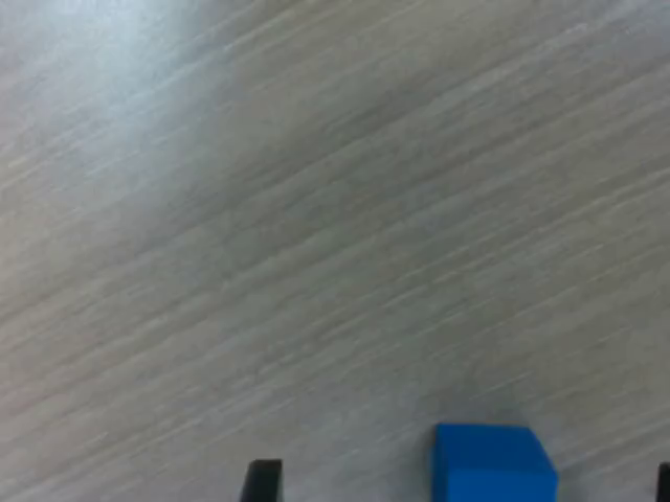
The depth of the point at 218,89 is 6.5 inches.
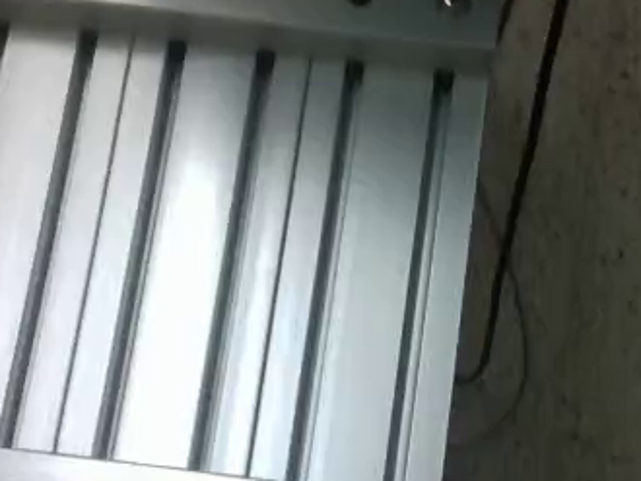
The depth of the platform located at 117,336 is 14.9 inches.
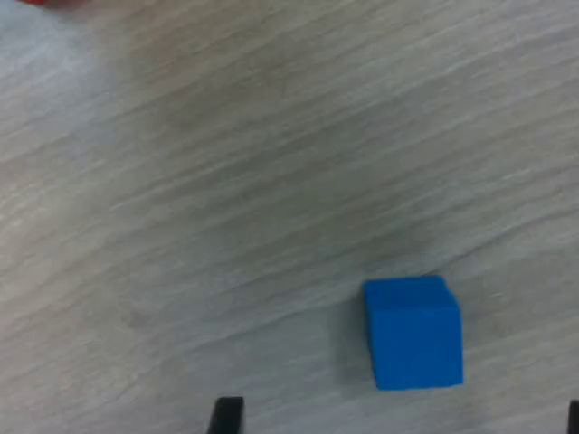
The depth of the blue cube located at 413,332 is 6.2 inches.
